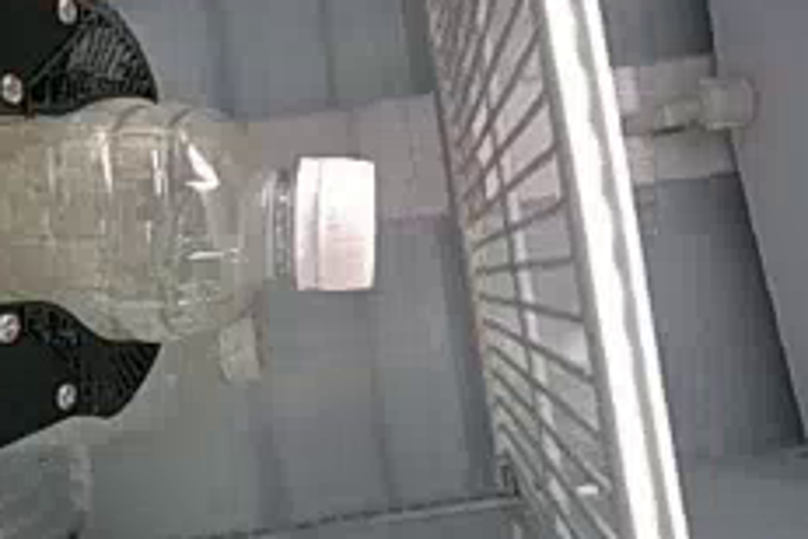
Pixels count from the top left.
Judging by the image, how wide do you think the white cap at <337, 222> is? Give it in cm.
1.7 cm
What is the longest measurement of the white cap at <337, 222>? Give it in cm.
2.8 cm
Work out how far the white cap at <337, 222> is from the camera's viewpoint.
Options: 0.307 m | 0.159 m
0.159 m
